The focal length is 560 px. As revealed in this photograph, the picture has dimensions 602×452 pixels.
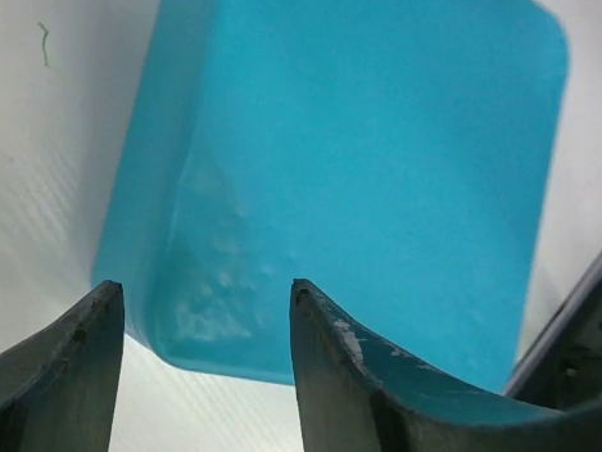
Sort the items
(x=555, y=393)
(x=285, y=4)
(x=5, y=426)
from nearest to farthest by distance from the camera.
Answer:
1. (x=5, y=426)
2. (x=285, y=4)
3. (x=555, y=393)

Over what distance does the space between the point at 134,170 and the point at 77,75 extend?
0.155 feet

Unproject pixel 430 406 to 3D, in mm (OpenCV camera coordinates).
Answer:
(16, 22, 72)

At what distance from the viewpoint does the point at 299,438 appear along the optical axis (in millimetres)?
281

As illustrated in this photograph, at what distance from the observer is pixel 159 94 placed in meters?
0.200

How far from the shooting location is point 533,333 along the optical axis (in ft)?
1.271

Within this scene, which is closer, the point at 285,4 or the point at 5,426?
the point at 5,426

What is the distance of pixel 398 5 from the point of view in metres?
0.220

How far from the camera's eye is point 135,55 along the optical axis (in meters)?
0.224

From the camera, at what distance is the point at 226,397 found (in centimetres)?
25.5

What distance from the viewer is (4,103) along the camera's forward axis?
0.194 metres

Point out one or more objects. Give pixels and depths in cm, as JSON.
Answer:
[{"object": "box", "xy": [340, 104], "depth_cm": 20.6}]

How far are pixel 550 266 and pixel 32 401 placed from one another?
383 mm

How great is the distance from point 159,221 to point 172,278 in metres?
0.018

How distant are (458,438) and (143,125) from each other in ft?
0.609

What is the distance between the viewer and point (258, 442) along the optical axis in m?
0.267

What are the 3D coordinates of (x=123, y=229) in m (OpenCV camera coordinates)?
(-0.066, 0.001, 0.198)

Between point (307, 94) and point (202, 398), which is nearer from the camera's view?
point (307, 94)
